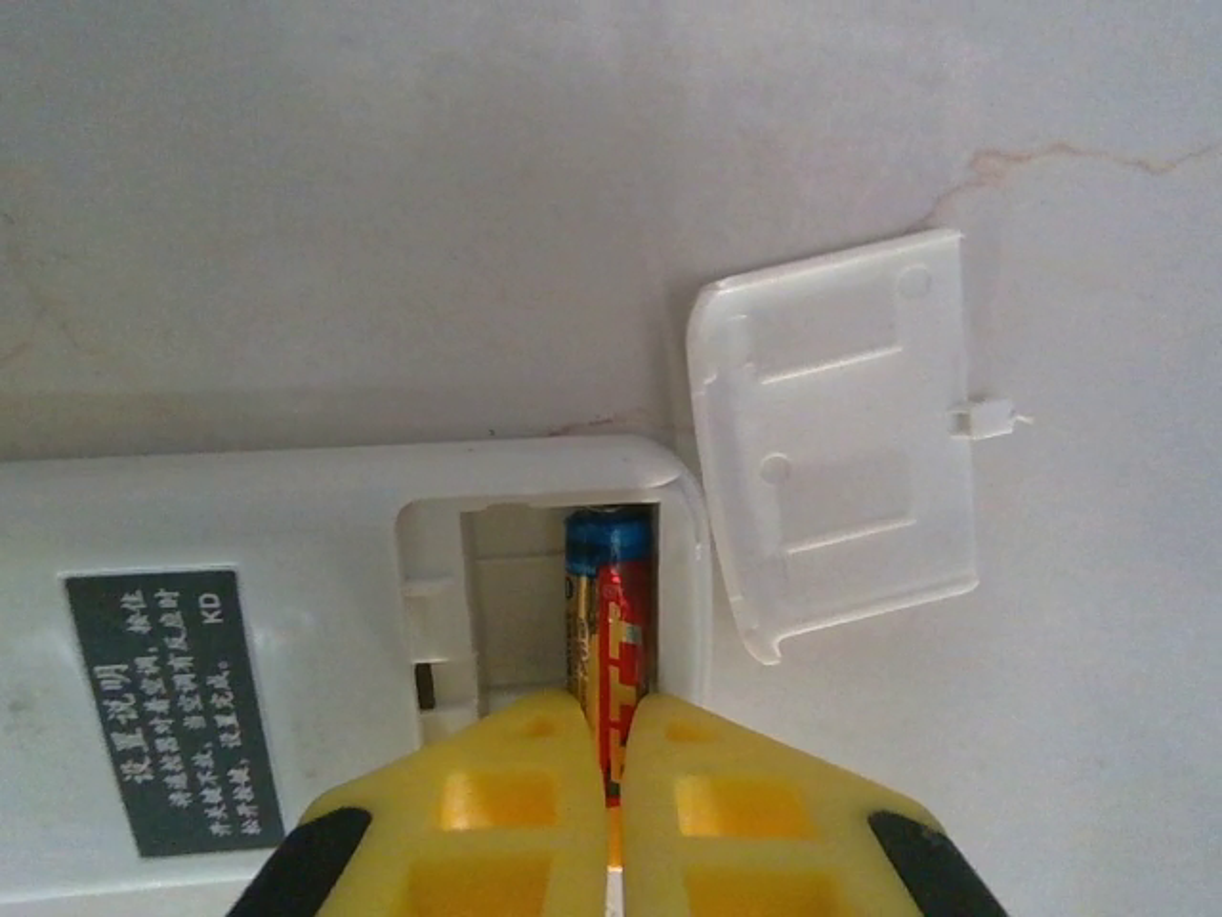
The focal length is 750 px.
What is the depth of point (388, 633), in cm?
7.9
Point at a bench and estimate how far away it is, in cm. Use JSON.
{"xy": [382, 191], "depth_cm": 7.7}
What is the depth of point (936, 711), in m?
0.106
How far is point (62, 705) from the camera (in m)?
0.077
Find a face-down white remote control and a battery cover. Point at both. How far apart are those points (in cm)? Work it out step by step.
Face-down white remote control: at (230, 507), depth ≈ 7.5 cm
Battery cover: at (841, 440), depth ≈ 9.0 cm
Offset across the image ≈ 6.6 cm
Depth offset = 9.0 - 7.5 = 1.5 cm
Distance = sqrt(offset across the image^2 + depth offset^2) = sqrt(6.6^2 + 1.5^2) = 6.8 cm
